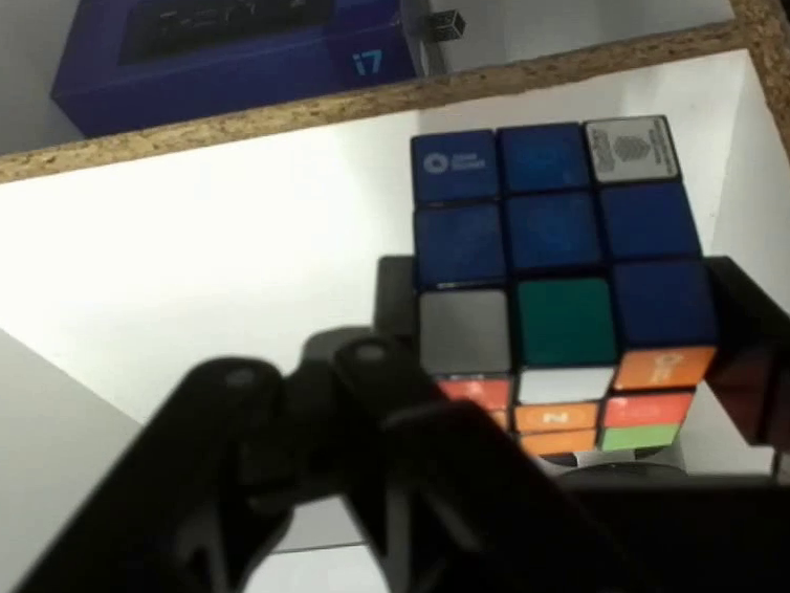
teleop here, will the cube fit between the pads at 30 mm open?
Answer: yes
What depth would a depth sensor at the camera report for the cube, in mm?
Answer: 161
